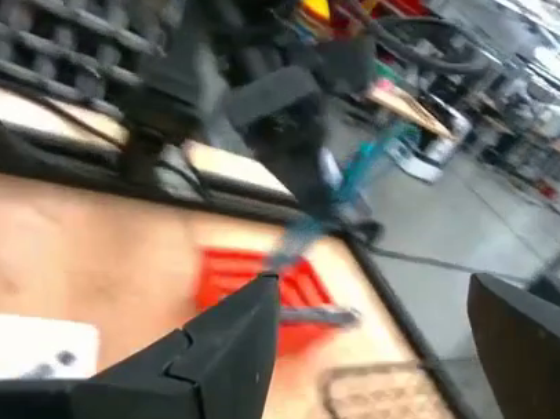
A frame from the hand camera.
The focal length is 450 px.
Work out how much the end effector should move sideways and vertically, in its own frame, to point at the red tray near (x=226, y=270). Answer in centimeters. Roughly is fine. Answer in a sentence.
In the tool frame, pointing the fingers straight at the red tray near (x=226, y=270) calls for a shift of 13 cm left and 18 cm down.

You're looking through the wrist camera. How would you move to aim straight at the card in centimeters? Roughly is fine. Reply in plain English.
24 cm left and 15 cm down in the gripper's own frame.

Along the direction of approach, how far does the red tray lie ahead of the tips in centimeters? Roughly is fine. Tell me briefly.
About 34 cm.

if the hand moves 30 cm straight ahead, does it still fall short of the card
no

